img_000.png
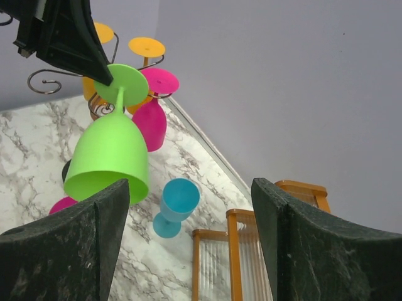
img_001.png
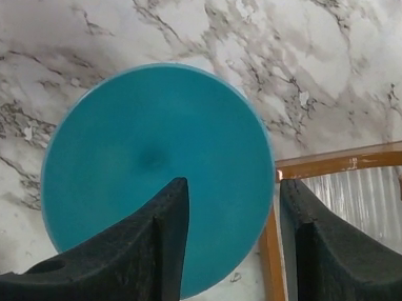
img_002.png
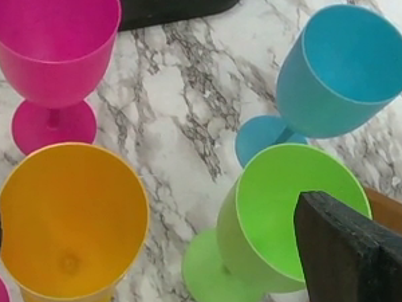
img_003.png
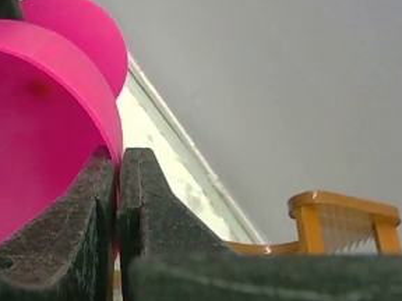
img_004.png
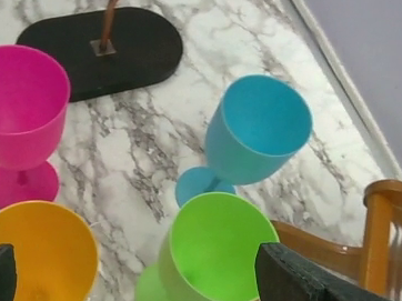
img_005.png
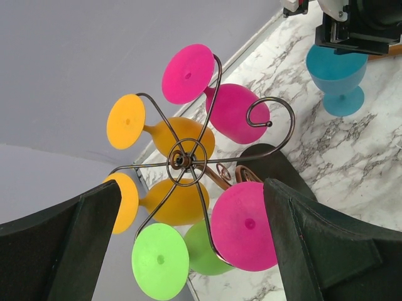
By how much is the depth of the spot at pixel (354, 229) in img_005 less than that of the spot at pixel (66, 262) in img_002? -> 293 mm
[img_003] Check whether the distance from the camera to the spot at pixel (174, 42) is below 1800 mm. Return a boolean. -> true
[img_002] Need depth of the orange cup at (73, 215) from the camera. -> 340 mm
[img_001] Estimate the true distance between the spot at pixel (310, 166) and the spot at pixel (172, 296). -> 198 mm
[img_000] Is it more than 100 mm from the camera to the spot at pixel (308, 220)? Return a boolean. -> false
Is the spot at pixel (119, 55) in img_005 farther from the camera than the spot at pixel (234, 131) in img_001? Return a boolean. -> true
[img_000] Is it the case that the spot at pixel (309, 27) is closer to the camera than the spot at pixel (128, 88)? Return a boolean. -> false
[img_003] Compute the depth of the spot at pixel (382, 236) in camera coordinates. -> 500 mm
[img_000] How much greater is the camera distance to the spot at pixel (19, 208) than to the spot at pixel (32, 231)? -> 496 mm
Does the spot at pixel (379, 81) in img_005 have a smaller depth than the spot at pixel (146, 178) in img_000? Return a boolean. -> false
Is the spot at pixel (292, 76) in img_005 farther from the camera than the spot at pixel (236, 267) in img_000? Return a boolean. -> true
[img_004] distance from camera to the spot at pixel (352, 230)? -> 555 mm
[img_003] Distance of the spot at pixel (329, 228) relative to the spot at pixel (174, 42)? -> 390 mm
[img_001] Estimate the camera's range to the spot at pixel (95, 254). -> 85 mm
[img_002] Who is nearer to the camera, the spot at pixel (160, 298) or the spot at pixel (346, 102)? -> the spot at pixel (346, 102)
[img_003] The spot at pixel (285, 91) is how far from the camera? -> 693 mm
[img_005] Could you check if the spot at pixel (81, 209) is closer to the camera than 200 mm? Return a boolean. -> true
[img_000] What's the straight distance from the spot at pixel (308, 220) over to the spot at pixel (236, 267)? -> 439 mm
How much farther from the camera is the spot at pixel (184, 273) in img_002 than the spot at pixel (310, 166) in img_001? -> 150 mm
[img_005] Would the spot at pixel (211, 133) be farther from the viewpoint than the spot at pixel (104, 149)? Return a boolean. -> false
